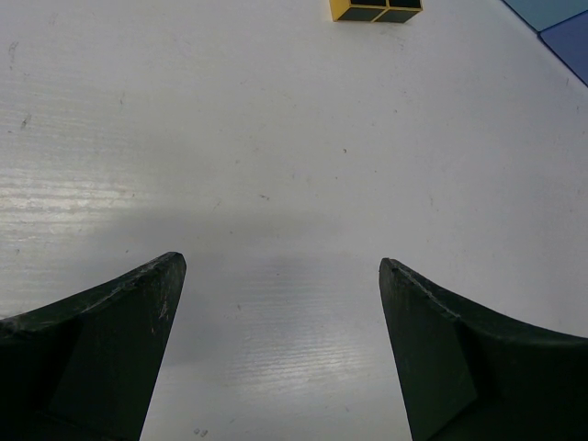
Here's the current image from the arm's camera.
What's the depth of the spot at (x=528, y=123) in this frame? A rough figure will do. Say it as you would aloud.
fifteen inches

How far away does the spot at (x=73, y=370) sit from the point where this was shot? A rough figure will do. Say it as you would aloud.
three inches

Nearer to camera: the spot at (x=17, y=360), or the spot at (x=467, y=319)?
the spot at (x=17, y=360)

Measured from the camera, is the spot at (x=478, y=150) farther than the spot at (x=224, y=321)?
yes

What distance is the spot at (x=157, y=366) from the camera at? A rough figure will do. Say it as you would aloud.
five inches

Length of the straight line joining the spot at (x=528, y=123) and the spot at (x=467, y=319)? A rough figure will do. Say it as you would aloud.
sixteen inches

